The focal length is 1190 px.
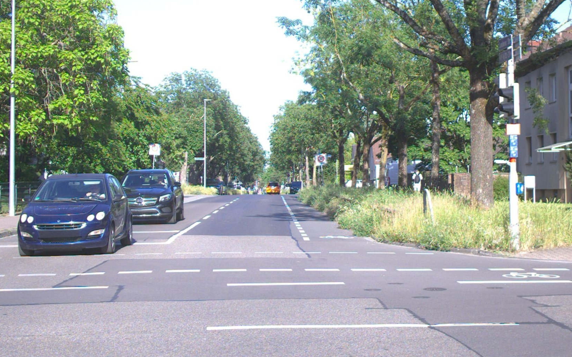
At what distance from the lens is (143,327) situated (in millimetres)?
11232

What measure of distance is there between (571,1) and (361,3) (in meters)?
27.7

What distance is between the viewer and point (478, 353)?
9.75m

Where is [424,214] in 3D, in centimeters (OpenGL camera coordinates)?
(286, -75, -2454)

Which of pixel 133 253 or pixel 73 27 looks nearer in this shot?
pixel 133 253

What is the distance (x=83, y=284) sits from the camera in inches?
614

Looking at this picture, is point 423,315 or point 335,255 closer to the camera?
point 423,315

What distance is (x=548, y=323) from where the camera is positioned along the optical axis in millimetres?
11459

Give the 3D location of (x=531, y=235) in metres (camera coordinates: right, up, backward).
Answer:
(4.39, -1.01, -21.34)

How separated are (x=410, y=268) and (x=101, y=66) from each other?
29617 millimetres

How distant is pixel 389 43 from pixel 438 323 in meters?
34.1

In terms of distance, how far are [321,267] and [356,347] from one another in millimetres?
7823

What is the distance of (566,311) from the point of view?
12.3 m

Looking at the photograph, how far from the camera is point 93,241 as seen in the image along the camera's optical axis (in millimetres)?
21091

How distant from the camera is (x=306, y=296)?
13.8 metres

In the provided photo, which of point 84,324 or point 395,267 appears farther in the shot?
point 395,267

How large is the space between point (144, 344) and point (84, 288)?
16.5ft

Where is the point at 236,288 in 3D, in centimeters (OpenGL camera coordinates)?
(-62, -135, -1475)

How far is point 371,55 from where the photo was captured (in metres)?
45.9

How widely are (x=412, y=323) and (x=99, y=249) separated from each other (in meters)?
11.2

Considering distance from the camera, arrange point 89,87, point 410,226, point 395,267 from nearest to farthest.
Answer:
point 395,267, point 410,226, point 89,87

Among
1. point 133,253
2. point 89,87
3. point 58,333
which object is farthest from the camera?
point 89,87

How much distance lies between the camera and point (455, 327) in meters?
11.3
